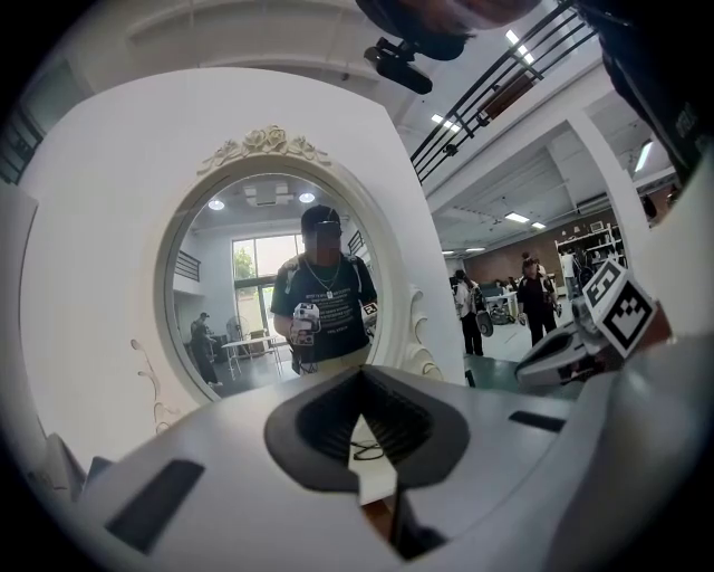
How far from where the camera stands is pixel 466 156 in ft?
5.91

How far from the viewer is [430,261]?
1.485 feet

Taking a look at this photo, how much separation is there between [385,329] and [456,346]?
0.935 ft

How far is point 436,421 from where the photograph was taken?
4.8 cm

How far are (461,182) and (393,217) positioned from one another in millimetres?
2783

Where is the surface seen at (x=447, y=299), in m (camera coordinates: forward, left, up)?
(0.464, -0.267, -0.042)

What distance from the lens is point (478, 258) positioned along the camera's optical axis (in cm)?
495.4

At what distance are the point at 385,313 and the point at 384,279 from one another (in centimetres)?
7.2

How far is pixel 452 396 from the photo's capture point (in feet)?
0.20

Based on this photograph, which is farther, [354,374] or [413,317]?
[413,317]

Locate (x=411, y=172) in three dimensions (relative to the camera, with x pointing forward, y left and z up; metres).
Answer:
(0.503, -0.183, 0.393)

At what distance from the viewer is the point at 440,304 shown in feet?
1.46

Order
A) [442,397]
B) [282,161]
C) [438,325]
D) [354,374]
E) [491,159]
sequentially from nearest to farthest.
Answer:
[442,397] < [354,374] < [282,161] < [438,325] < [491,159]

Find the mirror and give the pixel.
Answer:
(280, 292)

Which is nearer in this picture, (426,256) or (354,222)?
(354,222)

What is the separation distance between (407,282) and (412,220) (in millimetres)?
209

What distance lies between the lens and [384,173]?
0.44 metres

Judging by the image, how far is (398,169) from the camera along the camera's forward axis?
18.79 inches
